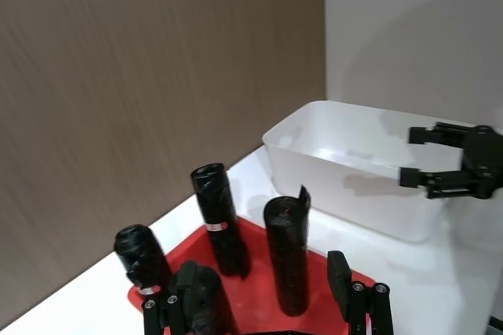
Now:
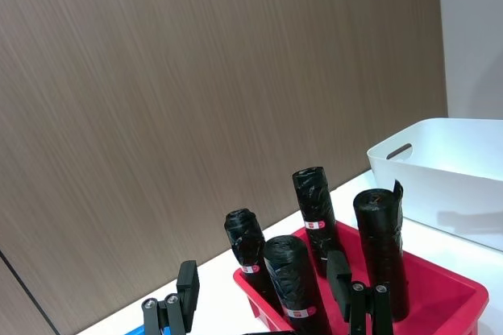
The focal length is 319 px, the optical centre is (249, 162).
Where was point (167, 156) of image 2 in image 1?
[22, 152]
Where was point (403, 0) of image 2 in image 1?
out of view
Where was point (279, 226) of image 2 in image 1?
[171, 216]
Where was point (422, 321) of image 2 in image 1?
[321, 312]
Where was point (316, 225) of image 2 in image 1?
[218, 227]
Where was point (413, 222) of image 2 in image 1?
hidden
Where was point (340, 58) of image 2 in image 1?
[234, 31]
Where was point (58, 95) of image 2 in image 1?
out of view
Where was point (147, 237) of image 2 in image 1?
[1, 257]
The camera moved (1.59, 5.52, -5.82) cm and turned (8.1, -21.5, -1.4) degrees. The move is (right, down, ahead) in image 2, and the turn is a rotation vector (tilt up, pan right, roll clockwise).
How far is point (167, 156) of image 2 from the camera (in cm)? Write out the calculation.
Match in image 1: (22, 152)
Lens distortion: small
Without the rotation = (22, 152) rotated by (-8.1, 21.5, 1.4) degrees = (169, 192)
Shift in y = 192 - 156 = 36 px
Pixels from centre = 192 - 162 = 30 px
Depth = (focal length · move down - pixels from centre · move ahead) / shift = (319 · 5.52 - 30 · (-5.82)) / 36 = (1760.88 - (-174.6)) / 36 = 1935.48 / 36 = 53.8 cm
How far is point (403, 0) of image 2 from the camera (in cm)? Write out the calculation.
Match in image 1: out of view, so can't triangulate
Depth ≈ 70.3 cm
